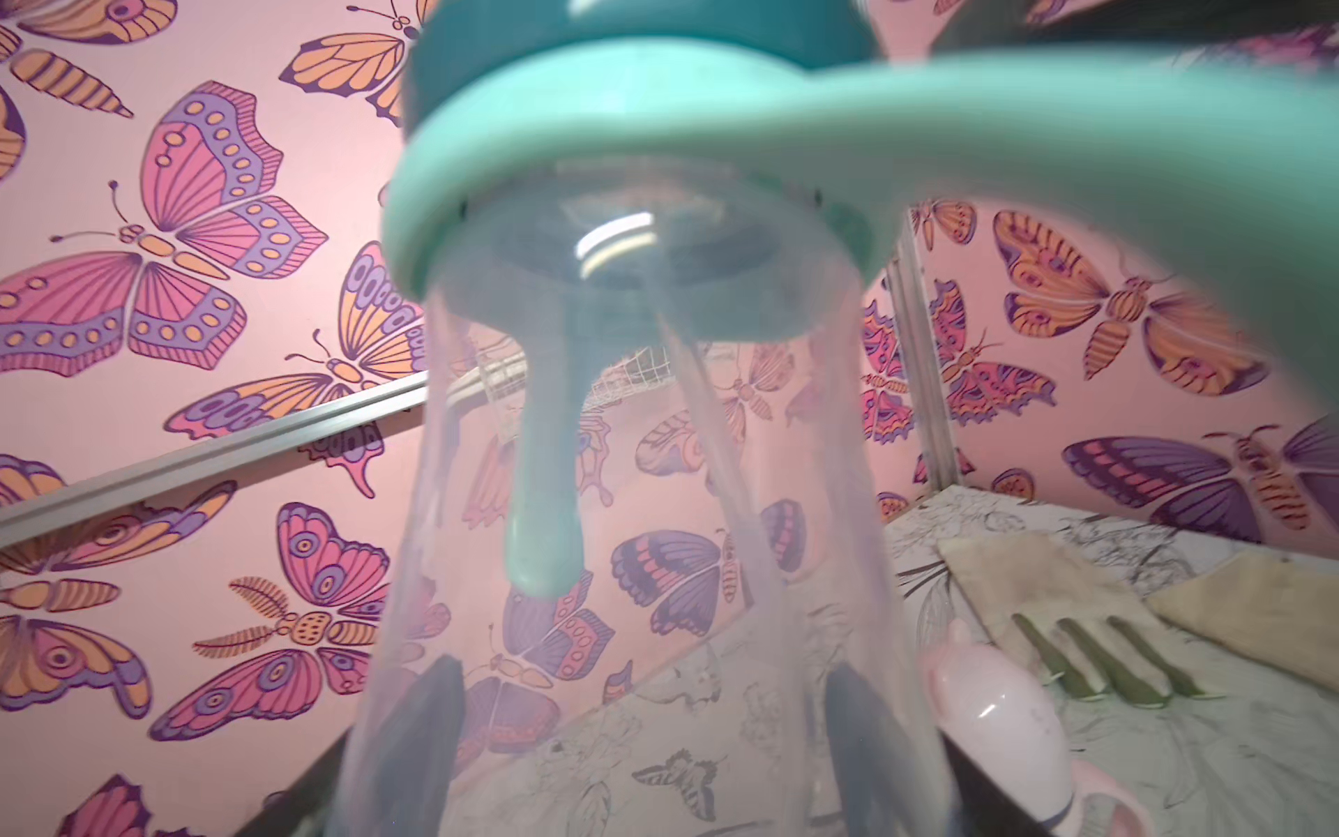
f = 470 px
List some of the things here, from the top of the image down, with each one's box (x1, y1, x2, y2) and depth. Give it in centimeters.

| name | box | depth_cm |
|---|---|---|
| beige cloth | [937, 531, 1171, 695] | 50.9 |
| pink plastic object | [921, 619, 1156, 837] | 21.1 |

